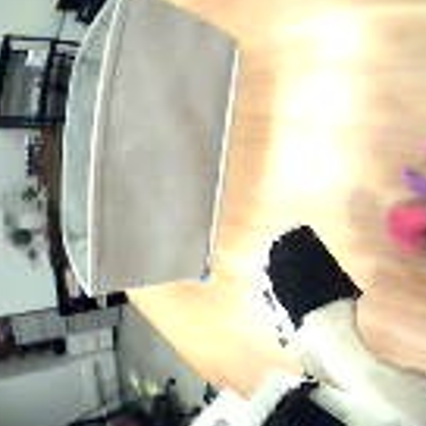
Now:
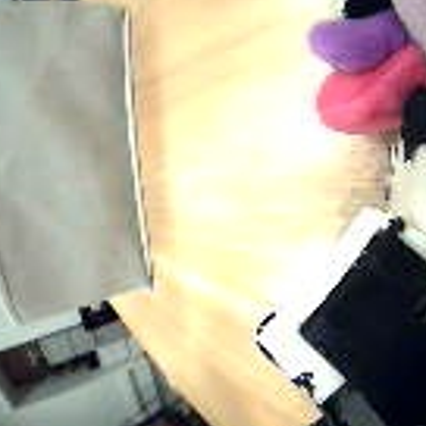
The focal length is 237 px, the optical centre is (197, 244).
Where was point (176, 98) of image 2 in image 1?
[286, 139]
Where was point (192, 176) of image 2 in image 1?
[287, 199]
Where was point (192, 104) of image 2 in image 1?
[302, 150]
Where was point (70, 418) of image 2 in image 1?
[28, 401]
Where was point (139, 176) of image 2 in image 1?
[222, 186]
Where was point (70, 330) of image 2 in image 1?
[45, 312]
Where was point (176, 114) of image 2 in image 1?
[283, 151]
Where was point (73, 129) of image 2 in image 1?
[187, 133]
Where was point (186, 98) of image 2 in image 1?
[296, 143]
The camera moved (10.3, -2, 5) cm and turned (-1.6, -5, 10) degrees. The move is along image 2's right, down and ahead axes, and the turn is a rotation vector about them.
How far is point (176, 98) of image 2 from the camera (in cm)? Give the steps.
Same point in image 1: (286, 139)
Lens distortion: too large to triangulate
Estimated depth ≈ 15.6 cm
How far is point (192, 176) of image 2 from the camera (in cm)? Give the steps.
Same point in image 1: (287, 199)
Lens distortion: small
With the camera's turn undone = (287, 199) rotated by (1.6, 5, -10) degrees = (302, 173)
Parallax in x = 302 - 192 = 110 px
Pixels from centre = 302 - 197 = 105 px
Depth = (focal length · move right - pixels from centre · move ahead) / parallax = (237 · 10.3 - 105 · 5) / 110 = (2441.1 - 525) / 110 = 1916.1 / 110 = 17.4 cm
